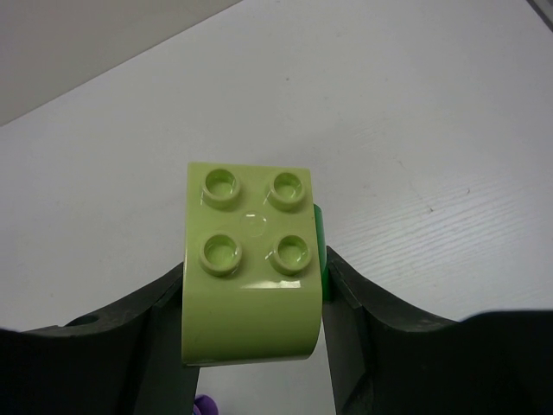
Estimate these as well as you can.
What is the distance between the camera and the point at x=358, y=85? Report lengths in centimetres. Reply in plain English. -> 39.1 centimetres, roughly.
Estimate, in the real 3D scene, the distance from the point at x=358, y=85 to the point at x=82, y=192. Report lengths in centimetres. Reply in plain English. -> Estimated: 39.4 centimetres.
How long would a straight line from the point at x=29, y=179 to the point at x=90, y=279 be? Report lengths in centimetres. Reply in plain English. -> That's roughly 22.1 centimetres.
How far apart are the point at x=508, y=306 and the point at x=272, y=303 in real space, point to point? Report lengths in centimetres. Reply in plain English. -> Around 27.2 centimetres.
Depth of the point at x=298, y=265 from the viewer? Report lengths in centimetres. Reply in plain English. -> It's 9.8 centimetres away.
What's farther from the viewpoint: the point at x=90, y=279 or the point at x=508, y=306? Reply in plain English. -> Farther: the point at x=90, y=279
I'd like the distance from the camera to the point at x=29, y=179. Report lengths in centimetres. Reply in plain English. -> Approximately 51.9 centimetres.
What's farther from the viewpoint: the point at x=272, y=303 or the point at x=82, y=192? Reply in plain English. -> I'd go with the point at x=82, y=192.
